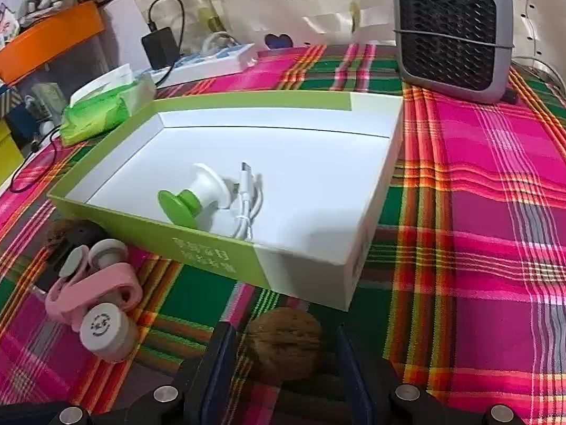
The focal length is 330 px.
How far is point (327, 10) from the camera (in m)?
0.39
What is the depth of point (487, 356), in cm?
11.1
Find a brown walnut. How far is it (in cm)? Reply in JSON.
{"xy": [284, 346], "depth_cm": 11.3}
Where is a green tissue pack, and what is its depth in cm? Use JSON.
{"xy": [106, 106], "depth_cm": 35.2}
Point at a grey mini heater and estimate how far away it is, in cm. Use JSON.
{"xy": [452, 34], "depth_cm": 21.3}
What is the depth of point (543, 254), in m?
0.14
